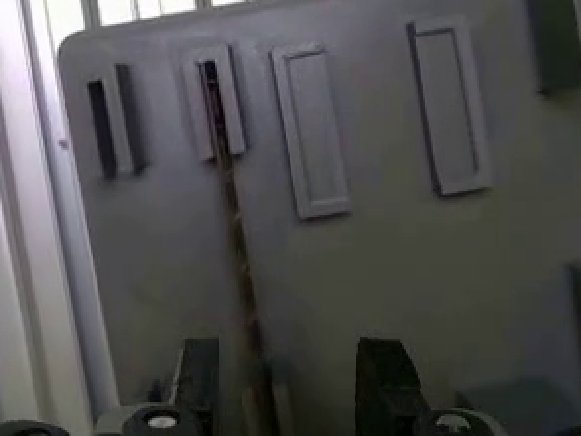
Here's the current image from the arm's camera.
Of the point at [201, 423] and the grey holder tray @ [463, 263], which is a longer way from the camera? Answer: The grey holder tray @ [463, 263] is further.
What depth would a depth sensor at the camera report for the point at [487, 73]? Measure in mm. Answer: It's about 265mm away.
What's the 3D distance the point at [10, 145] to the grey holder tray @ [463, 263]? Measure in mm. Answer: That's roughly 163mm.
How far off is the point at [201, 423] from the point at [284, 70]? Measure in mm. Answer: It's about 155mm.
